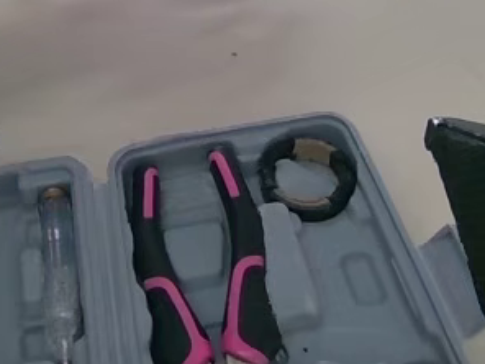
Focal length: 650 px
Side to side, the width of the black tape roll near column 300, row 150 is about 4.4 centimeters.
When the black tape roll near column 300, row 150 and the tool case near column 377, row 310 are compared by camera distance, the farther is the black tape roll.
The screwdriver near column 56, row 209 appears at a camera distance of 29.8 centimeters.
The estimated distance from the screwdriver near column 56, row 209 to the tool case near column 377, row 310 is 14.4 centimeters.
